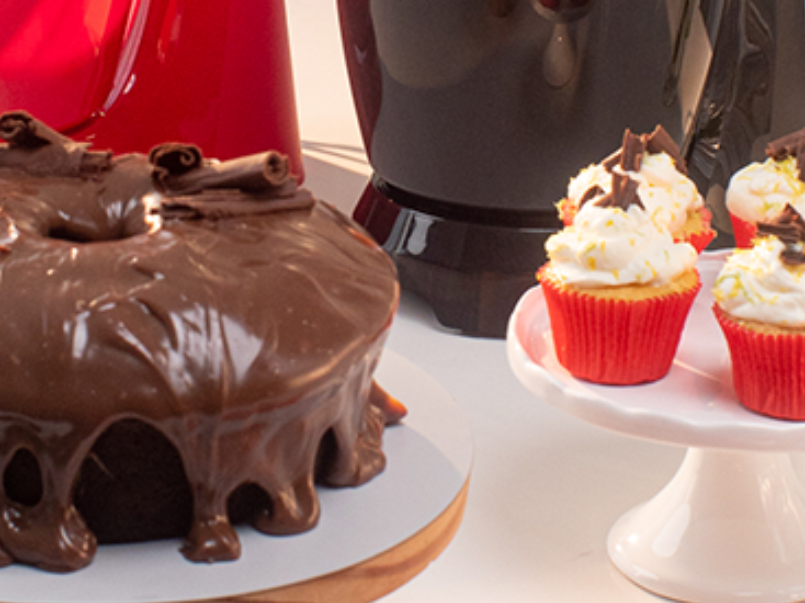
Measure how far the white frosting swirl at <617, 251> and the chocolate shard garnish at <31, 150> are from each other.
They're about 27.6 centimetres apart.
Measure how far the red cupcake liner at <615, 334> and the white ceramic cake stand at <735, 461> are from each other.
They're about 8.1 centimetres apart.
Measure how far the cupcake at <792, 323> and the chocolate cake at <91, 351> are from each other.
They're about 33.7 centimetres apart.
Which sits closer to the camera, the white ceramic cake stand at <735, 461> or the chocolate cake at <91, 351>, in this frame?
Pretty sure it's the chocolate cake.
